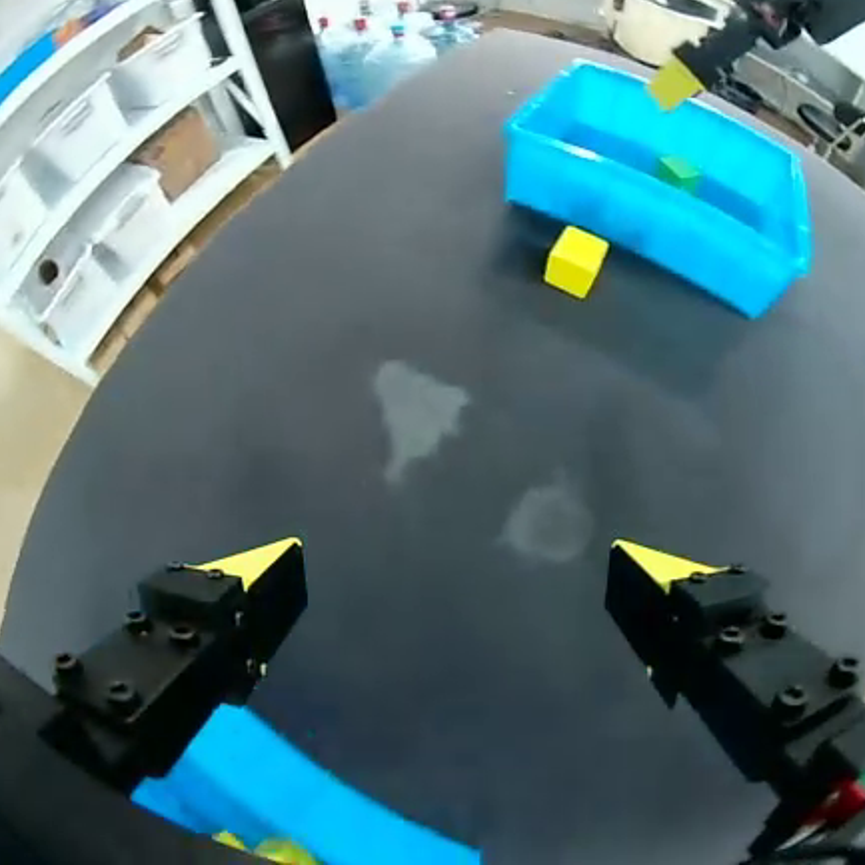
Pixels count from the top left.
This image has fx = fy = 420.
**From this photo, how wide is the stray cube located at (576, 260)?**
The stray cube located at (576, 260): about 3.4 cm.

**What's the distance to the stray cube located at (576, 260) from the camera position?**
The stray cube located at (576, 260) sits about 24.7 cm away.

